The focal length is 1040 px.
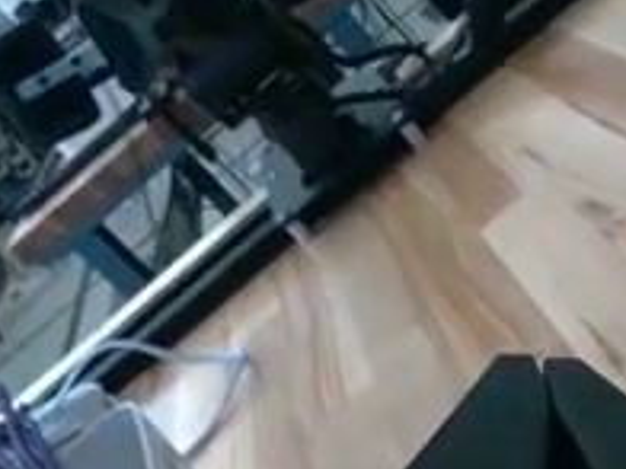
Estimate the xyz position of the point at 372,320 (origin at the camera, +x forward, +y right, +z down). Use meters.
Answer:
(0.584, 0.035, 0.048)

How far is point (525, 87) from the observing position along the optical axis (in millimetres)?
690

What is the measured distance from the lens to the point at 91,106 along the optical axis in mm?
590

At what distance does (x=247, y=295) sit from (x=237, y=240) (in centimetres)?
7.5

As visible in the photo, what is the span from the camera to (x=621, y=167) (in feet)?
1.672

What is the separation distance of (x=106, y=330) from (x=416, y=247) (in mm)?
391

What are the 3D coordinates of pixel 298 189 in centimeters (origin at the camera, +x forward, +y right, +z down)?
(77.0, -0.8, -3.3)

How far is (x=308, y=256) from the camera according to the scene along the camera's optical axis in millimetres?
739

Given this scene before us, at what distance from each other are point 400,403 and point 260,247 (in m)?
0.314

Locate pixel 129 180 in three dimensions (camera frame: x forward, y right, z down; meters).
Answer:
(1.869, -0.312, -0.095)

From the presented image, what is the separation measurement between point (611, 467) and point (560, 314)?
1.254 ft

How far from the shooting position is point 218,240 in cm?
85.6

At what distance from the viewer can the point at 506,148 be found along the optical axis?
63.5 centimetres

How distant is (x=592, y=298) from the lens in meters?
0.439

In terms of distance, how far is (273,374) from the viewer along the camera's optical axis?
63.1 centimetres

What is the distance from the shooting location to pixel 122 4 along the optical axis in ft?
1.823
